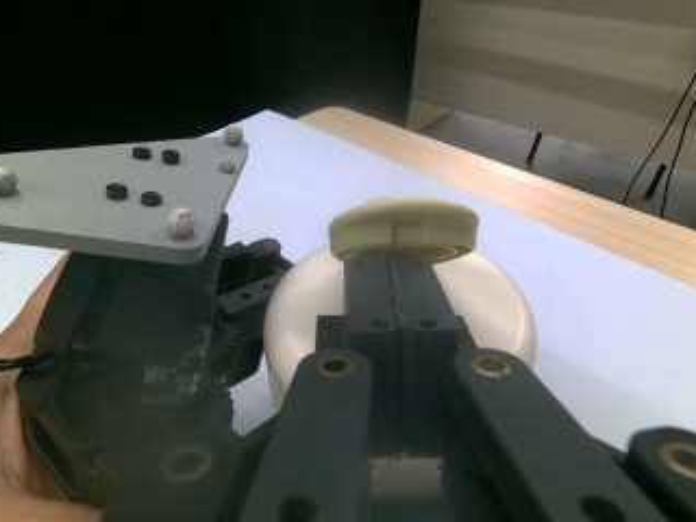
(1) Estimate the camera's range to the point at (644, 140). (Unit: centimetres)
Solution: 125.8 centimetres
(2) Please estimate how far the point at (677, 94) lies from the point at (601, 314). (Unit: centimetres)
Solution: 117.7 centimetres
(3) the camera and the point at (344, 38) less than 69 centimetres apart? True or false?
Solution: false
